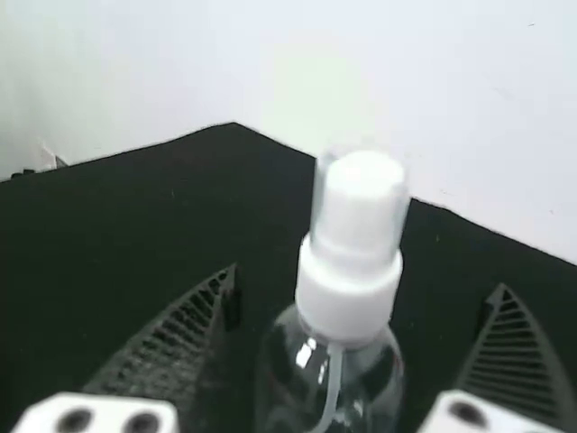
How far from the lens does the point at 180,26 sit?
0.50 meters

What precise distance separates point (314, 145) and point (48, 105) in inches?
28.92

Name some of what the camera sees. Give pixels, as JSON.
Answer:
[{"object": "capped bottle", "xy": [353, 234]}]

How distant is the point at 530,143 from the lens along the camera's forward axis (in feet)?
0.97

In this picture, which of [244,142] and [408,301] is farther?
[244,142]

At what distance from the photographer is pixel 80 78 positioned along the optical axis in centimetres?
73.0

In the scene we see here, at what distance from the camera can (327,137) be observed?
1.361 feet

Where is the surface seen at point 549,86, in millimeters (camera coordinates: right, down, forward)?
(178, -85, 274)

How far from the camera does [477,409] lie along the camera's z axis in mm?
73

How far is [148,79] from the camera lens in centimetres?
59.1

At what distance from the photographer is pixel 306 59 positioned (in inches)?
15.61

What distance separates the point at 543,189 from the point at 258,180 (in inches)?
8.84

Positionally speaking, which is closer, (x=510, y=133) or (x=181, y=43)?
(x=510, y=133)

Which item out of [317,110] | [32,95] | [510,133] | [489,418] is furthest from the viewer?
[32,95]

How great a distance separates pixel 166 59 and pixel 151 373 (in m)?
0.53

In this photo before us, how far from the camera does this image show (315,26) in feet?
1.24

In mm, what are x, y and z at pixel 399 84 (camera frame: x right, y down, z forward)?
(98, -108, 345)

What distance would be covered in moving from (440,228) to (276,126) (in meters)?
0.22
